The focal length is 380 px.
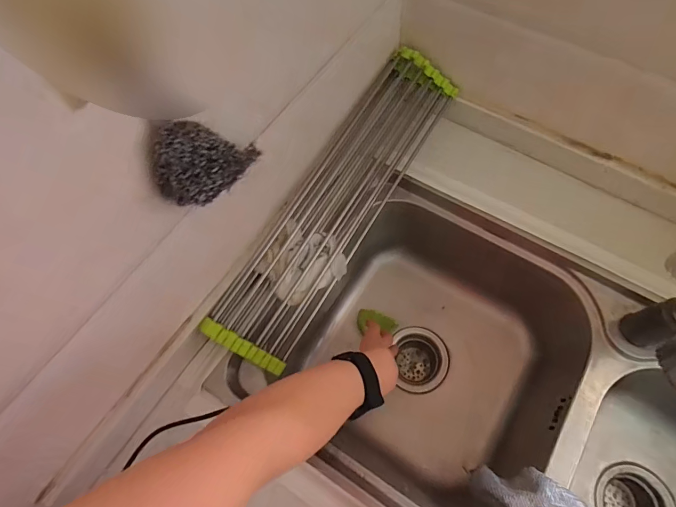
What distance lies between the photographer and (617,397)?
1.835 feet

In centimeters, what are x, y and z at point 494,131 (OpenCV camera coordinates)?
(23.0, -17.7, 54.4)

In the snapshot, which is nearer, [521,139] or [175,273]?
[175,273]

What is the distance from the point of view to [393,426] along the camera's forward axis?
58.0cm

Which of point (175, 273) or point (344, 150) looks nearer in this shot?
point (175, 273)

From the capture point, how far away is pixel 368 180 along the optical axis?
20.71 inches

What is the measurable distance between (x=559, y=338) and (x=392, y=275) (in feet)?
1.058

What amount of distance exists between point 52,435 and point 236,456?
0.249 metres

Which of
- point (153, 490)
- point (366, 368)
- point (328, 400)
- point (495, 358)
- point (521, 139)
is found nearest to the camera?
point (153, 490)

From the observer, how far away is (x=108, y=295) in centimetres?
34.7

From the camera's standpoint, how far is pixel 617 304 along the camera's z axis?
47.1 centimetres

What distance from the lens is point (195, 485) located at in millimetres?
212

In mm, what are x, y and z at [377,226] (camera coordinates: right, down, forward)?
(71, -48, 668)

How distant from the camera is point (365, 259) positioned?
2.214 ft

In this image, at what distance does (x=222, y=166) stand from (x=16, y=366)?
0.217 m

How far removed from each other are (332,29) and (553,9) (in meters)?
0.242

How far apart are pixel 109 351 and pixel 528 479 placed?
46.1 centimetres

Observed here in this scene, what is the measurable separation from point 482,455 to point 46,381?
0.541 meters

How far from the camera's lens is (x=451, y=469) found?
0.540 metres

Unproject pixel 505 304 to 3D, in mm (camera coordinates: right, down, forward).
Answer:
(325, 98, 715)

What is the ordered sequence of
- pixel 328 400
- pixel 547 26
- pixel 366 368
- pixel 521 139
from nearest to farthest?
pixel 328 400
pixel 366 368
pixel 547 26
pixel 521 139

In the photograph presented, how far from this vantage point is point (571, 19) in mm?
397

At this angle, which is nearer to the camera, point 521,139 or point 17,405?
point 17,405
